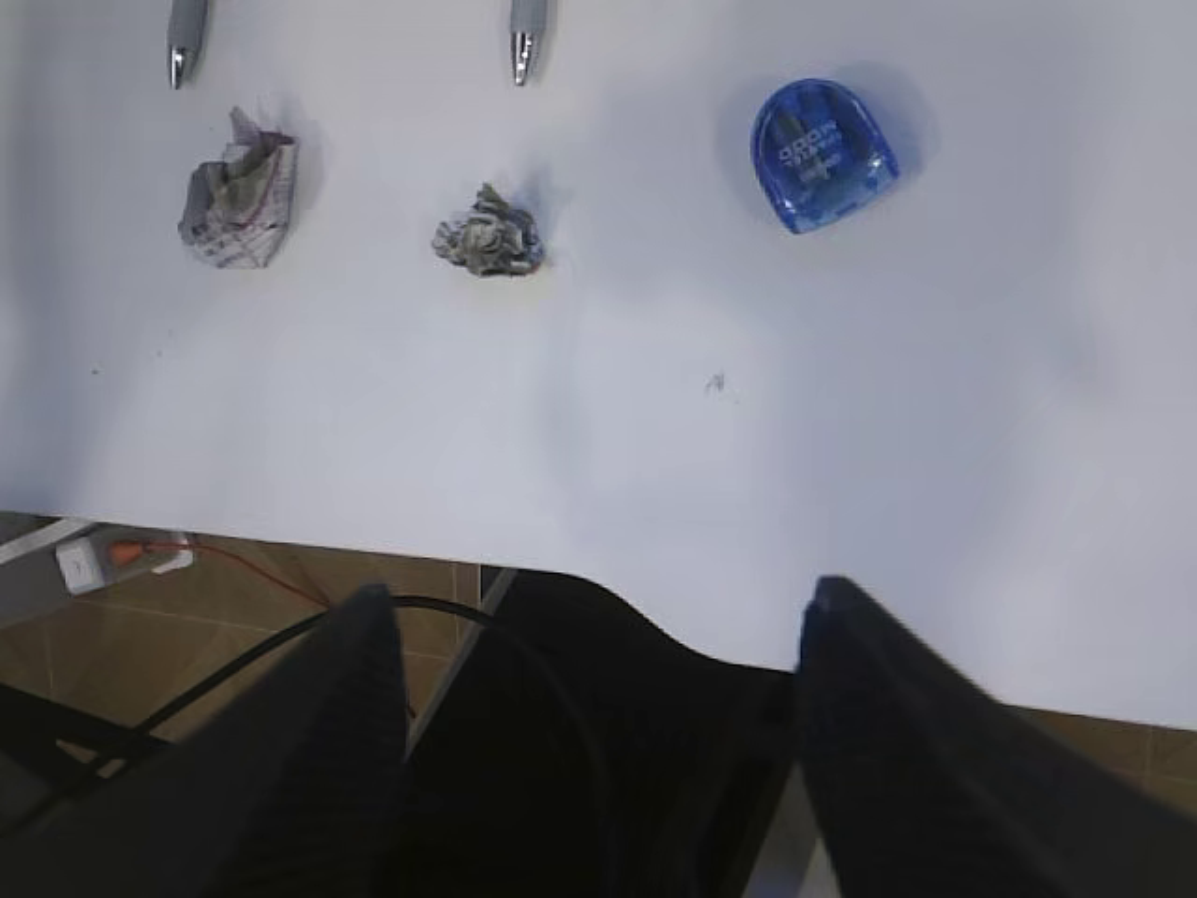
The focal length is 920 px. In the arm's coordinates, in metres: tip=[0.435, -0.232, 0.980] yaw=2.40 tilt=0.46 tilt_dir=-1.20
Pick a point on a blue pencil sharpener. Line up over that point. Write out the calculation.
Blue pencil sharpener: pixel (825, 159)
Spot straight below the gripper: (825, 370)
Offset right in the image ≈ -0.001 m
Offset up in the image ≈ 0.064 m
Image right, in the arm's axes = (cos(yaw), sin(yaw)) = (cos(2.40), sin(2.40)) = (-0.737, 0.675)
Image up, in the arm's axes = (-sin(yaw), cos(yaw)) = (-0.675, -0.737)
Move = offset right × image right + offset up × image up = -0.001 × (-0.737, 0.675) + 0.064 × (-0.675, -0.737) = (-0.042, -0.048) m
Goal = tip + move = (0.435, -0.232) + (-0.042, -0.048) = (0.393, -0.280) m
Length of the move = √((-0.042)² + (-0.048)²) = 0.064 m
Lined up to begin with (within 0.02 m)? 0.064 ≥ 0.02, so no
